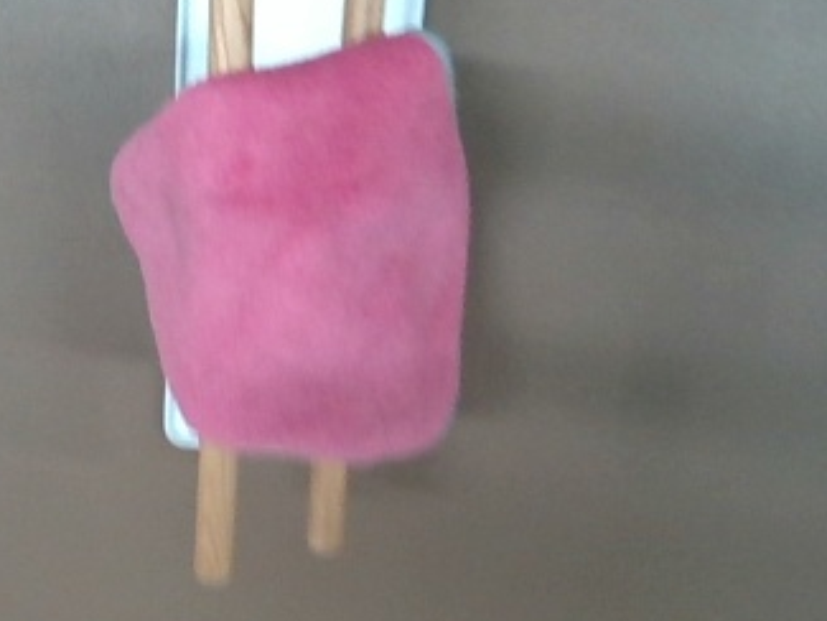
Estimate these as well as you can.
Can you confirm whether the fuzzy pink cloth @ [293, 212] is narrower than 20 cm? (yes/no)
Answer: yes
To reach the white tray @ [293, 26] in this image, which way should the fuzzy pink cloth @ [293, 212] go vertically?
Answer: up
